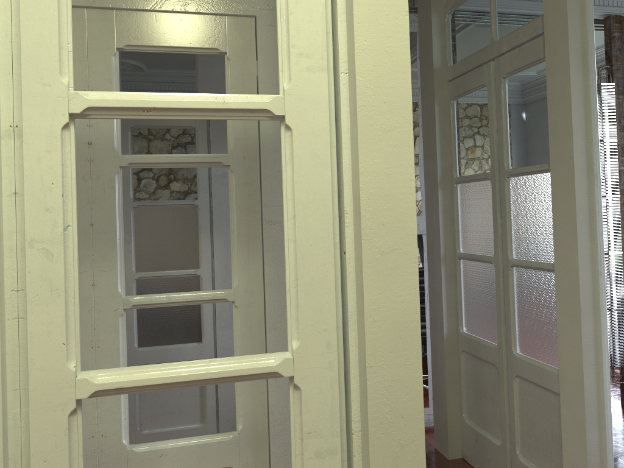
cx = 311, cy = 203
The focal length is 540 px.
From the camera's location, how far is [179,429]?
3.13 metres

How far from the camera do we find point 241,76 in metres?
1.75

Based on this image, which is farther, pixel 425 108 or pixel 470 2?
pixel 425 108

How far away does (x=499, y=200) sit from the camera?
8.85 feet

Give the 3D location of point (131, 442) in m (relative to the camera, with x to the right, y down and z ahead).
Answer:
(-1.02, 1.35, 3.06)

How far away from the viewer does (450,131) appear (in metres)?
3.13

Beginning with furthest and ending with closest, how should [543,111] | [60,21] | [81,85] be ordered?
1. [543,111]
2. [81,85]
3. [60,21]

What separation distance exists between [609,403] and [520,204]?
906 millimetres

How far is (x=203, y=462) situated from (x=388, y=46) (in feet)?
4.62

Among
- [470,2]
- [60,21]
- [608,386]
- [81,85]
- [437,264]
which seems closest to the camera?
[60,21]

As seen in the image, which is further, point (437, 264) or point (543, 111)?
point (437, 264)

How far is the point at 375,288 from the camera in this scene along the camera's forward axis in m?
0.90

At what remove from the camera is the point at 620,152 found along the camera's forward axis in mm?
3827

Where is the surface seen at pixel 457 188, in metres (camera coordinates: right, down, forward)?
(0.83, -0.09, 3.10)

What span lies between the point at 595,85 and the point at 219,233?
210cm

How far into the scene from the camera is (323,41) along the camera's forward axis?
3.04 ft

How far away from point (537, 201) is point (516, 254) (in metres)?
0.30

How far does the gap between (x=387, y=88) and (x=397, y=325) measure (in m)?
0.40

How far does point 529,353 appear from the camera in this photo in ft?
8.18

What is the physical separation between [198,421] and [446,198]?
1950mm

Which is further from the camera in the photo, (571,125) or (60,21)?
(571,125)

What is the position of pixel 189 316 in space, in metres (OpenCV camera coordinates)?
(-0.72, 0.66, 3.17)

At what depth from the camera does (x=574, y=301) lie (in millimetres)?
2067
